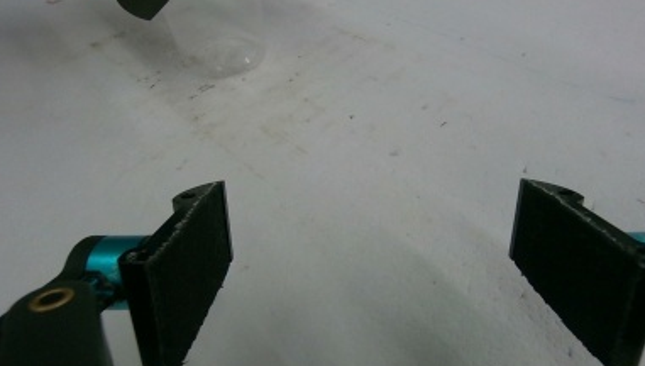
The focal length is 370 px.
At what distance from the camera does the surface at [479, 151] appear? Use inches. ~6.4 in
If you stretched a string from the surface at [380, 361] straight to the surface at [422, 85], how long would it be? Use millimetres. ~144 mm
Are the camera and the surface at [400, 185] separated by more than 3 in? Yes
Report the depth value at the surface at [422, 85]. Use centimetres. ~19.8 cm
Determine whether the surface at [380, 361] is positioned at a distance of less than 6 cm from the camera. No
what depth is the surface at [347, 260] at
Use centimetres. ~13.0 cm
